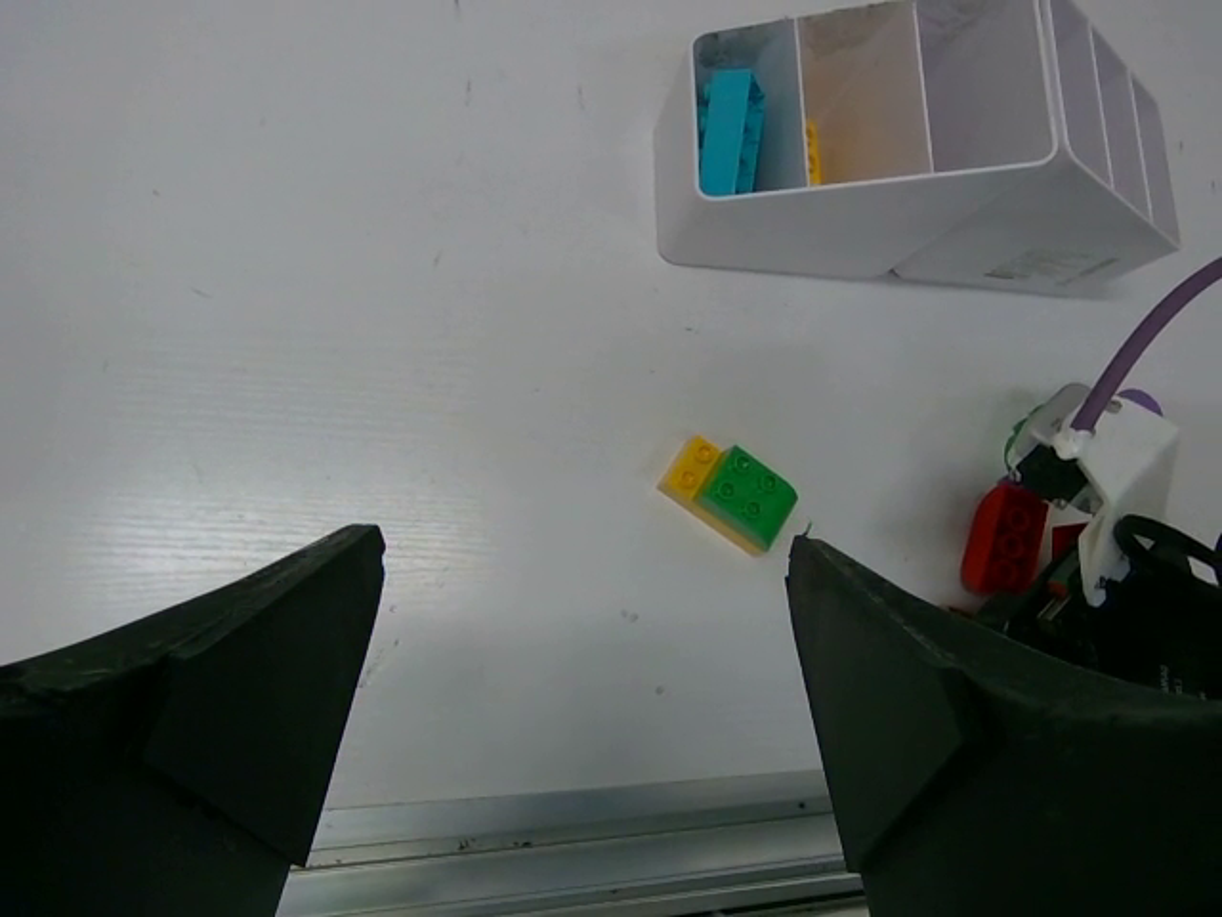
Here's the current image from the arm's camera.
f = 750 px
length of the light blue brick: 6 centimetres.
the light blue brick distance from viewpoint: 36 centimetres.
